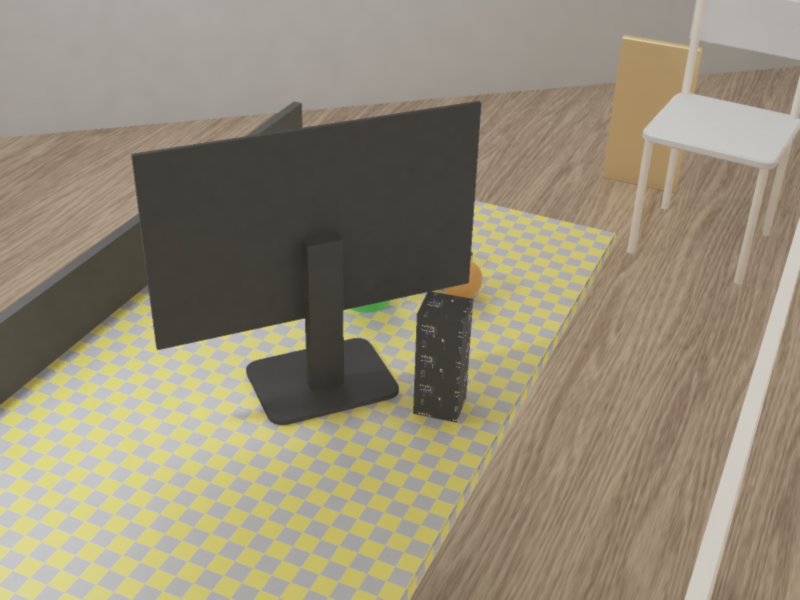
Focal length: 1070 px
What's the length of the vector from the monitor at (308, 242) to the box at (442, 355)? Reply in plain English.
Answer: Going straight from the monitor at (308, 242) to the box at (442, 355) covers 0.26 meters.
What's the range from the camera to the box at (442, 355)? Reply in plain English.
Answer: The scene depth at the box at (442, 355) is 1.61 meters.
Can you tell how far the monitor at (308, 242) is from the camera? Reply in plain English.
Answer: Relative to the camera, the monitor at (308, 242) sits at a depth of 1.57 meters.
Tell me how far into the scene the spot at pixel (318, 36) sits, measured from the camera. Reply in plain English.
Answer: Relative to the camera, the spot at pixel (318, 36) sits at a depth of 4.56 meters.
